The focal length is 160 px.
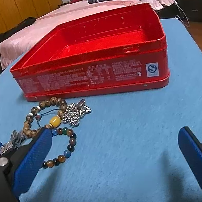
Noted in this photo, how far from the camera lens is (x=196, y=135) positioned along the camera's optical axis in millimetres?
138

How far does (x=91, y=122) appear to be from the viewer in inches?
7.76

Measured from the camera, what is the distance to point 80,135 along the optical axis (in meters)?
0.187

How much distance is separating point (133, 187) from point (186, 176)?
0.048 m

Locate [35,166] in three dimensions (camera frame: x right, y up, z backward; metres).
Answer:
(-0.041, -0.041, -0.086)

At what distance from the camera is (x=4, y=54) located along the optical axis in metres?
1.415

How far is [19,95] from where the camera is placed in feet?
1.013

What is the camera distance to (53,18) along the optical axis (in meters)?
1.323

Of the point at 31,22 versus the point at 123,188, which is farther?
the point at 31,22

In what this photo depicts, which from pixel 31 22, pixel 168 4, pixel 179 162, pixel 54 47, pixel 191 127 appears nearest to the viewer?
pixel 179 162

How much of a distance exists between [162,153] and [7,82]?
41.8cm

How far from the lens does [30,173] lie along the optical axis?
78 mm

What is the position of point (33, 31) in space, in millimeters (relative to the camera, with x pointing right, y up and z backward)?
(-567, 552, -1128)

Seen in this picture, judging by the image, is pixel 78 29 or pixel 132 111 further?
pixel 78 29

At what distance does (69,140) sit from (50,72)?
0.331 feet

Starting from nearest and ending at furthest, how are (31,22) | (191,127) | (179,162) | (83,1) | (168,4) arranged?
1. (179,162)
2. (191,127)
3. (168,4)
4. (31,22)
5. (83,1)

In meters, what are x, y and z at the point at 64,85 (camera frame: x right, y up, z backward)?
(-0.055, 0.022, -0.229)

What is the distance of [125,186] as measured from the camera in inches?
5.03

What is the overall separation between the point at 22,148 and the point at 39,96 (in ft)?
0.601

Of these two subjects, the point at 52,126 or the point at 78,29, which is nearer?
the point at 52,126

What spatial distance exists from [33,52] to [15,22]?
3.247 metres

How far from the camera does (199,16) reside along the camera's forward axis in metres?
1.437

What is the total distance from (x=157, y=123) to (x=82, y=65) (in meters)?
0.115
